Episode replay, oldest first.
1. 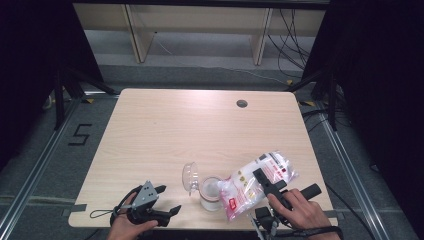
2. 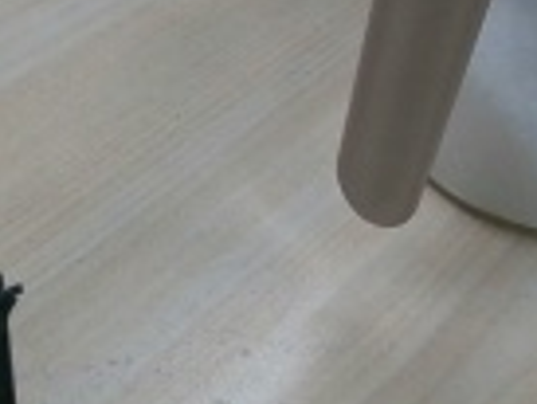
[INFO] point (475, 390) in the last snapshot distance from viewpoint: 16cm
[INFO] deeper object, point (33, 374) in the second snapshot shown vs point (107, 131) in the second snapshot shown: point (107, 131) in the second snapshot shown
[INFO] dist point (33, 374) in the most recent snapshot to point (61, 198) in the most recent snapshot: 4cm
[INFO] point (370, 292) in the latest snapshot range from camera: 17cm
